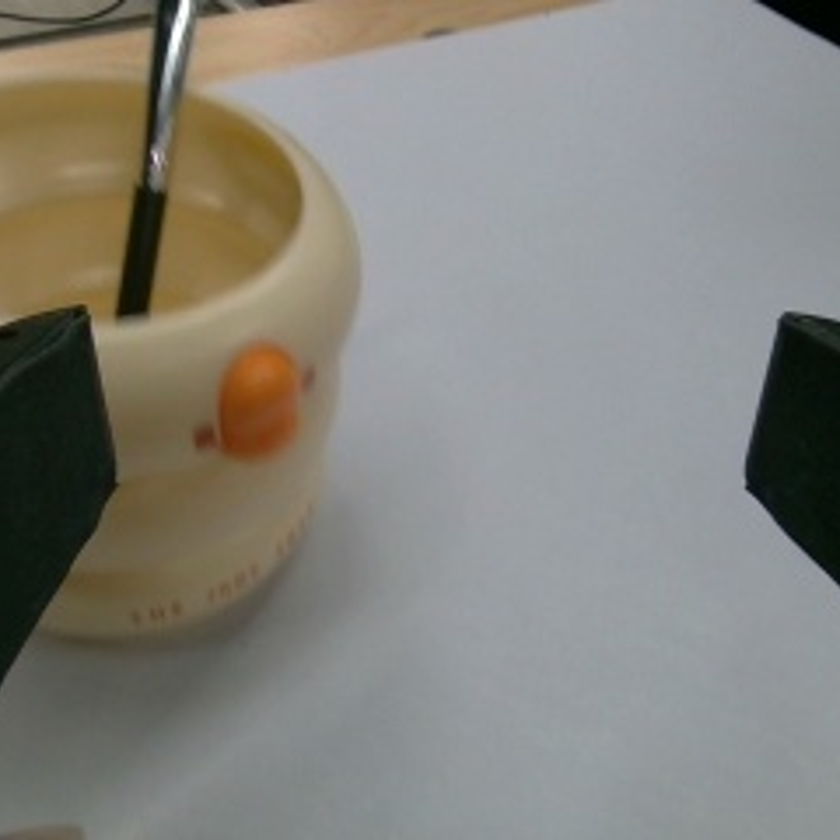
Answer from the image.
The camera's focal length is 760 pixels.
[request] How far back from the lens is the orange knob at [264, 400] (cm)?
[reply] 12.7 centimeters
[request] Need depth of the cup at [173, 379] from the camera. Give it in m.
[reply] 0.121 meters
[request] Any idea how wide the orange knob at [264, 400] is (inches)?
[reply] 0.6 inches
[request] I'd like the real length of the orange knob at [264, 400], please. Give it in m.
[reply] 0.020 meters
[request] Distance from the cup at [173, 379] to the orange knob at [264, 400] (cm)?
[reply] 1.5 centimeters
